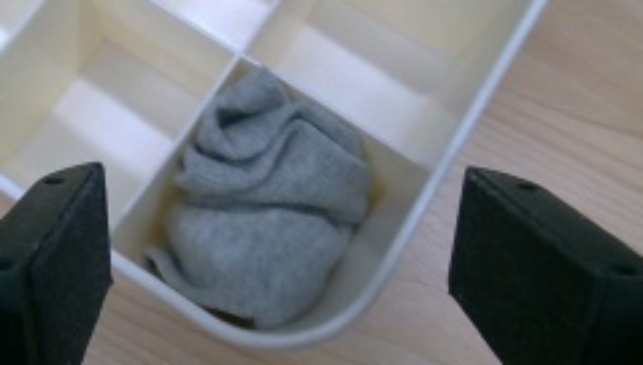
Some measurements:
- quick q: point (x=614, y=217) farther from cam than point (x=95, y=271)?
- Yes.
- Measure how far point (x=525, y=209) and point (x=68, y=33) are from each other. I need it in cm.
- Straight line: 15.5 centimeters.
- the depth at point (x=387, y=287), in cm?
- Close to 20.3 centimeters.
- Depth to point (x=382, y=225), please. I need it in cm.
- It's 16.8 centimeters away.
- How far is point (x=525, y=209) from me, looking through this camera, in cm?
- About 8.8 centimeters.
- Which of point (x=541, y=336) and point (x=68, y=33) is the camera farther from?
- Point (x=68, y=33) sits farther back.
